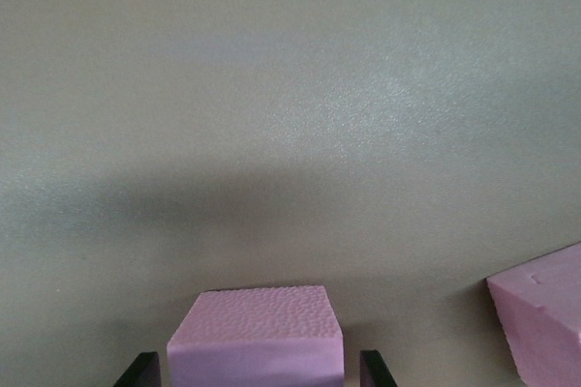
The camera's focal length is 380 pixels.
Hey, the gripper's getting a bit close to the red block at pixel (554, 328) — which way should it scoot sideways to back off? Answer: left
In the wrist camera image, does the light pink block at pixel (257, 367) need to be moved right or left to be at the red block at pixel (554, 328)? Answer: right
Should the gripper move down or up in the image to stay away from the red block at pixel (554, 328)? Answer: down
